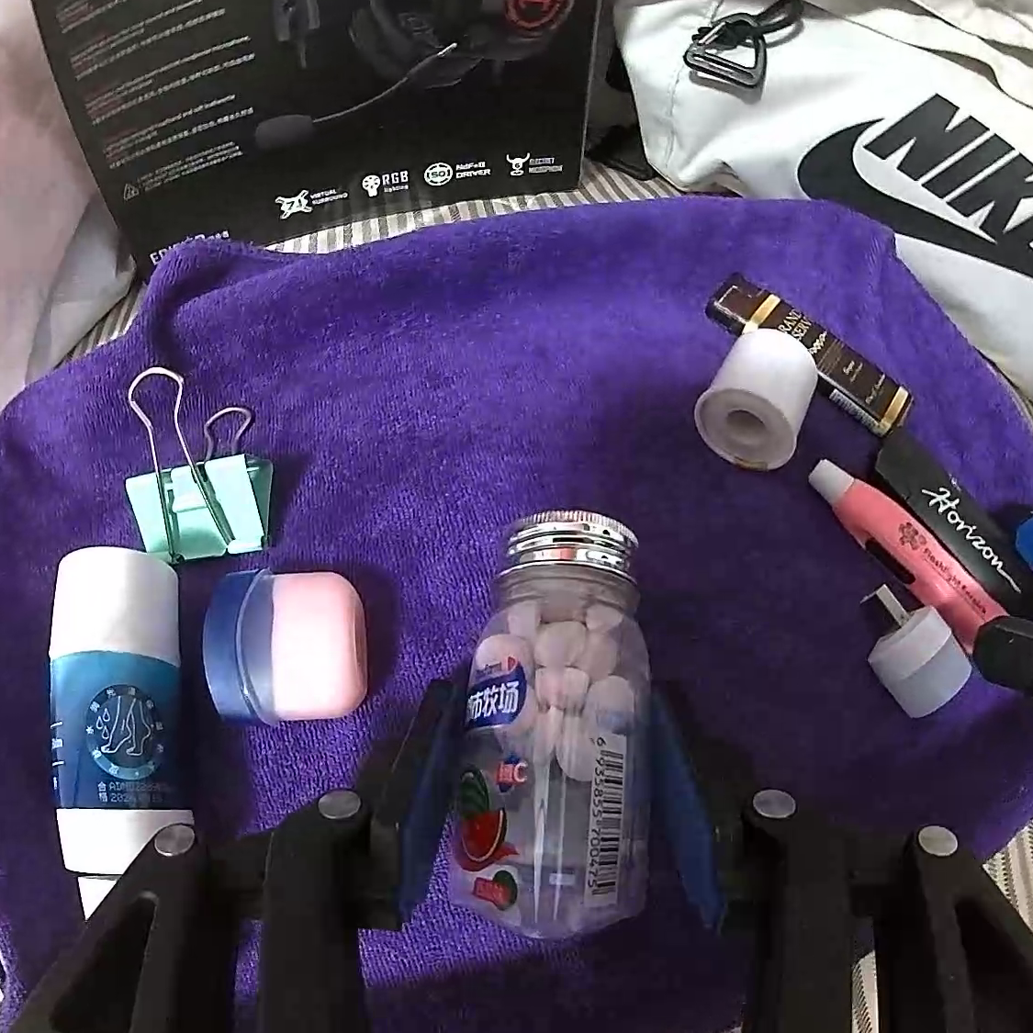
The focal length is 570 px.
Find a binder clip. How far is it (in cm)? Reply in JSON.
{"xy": [198, 510], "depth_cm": 12.9}
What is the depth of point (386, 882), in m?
0.066
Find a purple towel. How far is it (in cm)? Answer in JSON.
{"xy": [438, 387], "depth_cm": 16.3}
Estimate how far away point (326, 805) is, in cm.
7.5
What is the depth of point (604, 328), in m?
0.176
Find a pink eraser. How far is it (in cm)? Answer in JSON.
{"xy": [316, 606], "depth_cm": 11.6}
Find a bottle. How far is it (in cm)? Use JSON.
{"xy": [555, 735], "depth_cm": 9.0}
